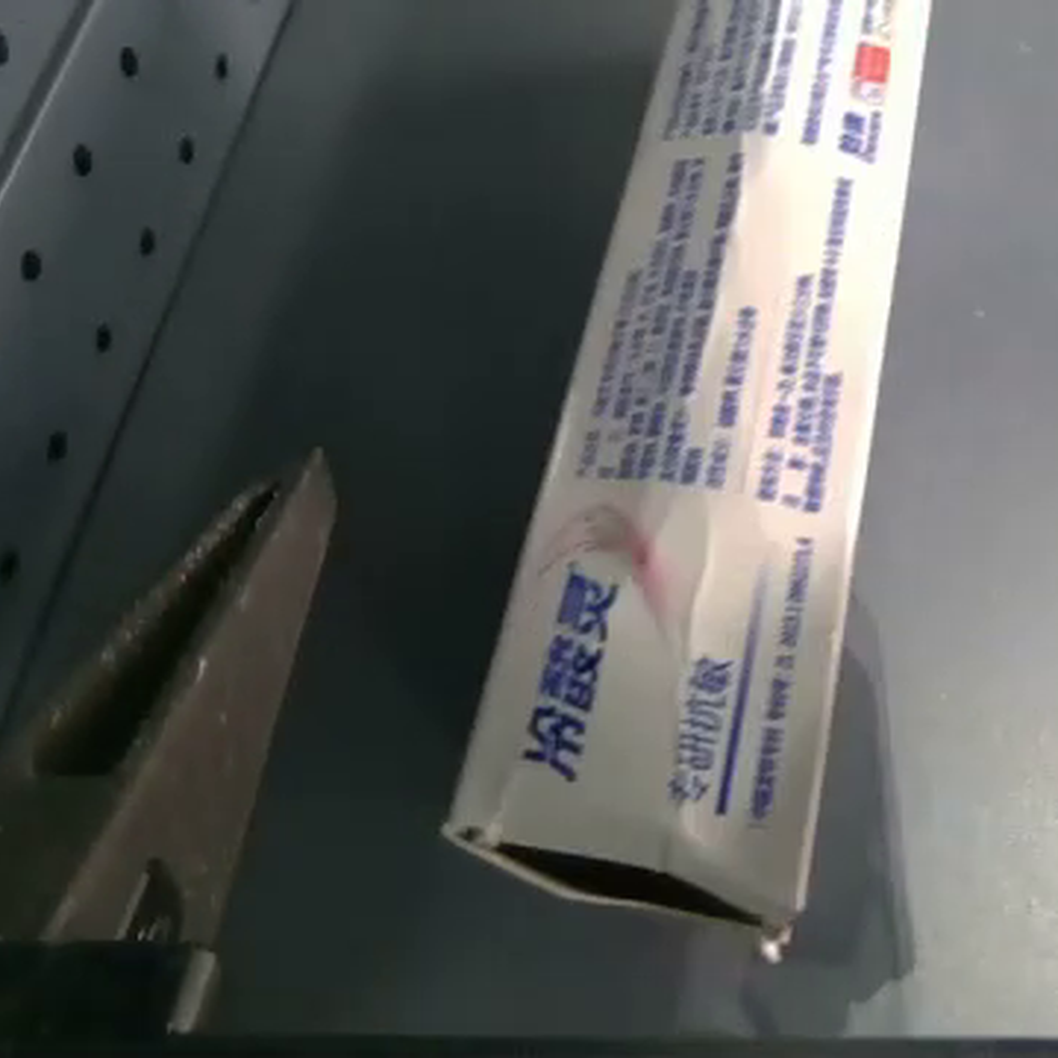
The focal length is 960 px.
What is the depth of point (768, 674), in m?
0.114
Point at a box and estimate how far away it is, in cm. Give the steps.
Pixel: (721, 442)
Edges: (566, 399), (866, 484)
Span in pixels = sqrt((866 - 566)^2 + (484 - 399)^2) = 312 px
Real span: about 4.1 cm
Depth = focal length * real span / span in pixels = 960 * 4.1 / 312 = 12.6 cm
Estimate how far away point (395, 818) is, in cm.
16.9
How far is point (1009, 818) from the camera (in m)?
0.156
